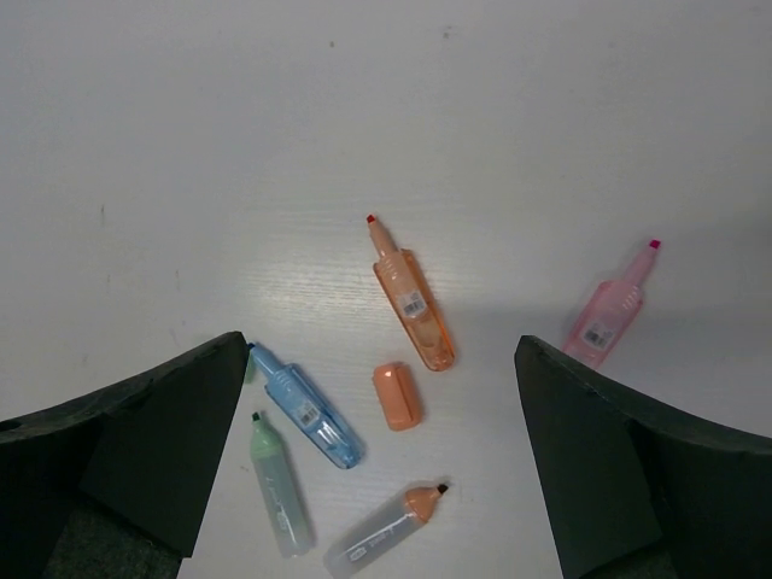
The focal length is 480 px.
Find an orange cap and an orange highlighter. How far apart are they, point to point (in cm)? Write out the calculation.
Orange cap: at (395, 386), depth ≈ 30.9 cm
Orange highlighter: at (398, 272), depth ≈ 31.2 cm
Gap across the image ≈ 7.5 cm
Depth gap = 31.2 − 30.9 = 0.3 cm
Total distance = √(gap across the image² + depth gap²) = √(7.5² + 0.3²) = 7.5 cm
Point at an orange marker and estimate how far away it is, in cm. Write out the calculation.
Location: (408, 512)
Opposite edges: (377, 513), (398, 542)
Size in pixels = √((398 − 377)² + (542 − 513)²) = 36 px
Real size ≈ 2.4 cm
Distance = focal length × real size ÷ size in pixels = 480 × 2.4 ÷ 36 = 32.0 cm
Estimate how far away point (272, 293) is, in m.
0.344
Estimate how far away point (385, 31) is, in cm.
32.8
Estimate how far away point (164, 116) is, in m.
0.366
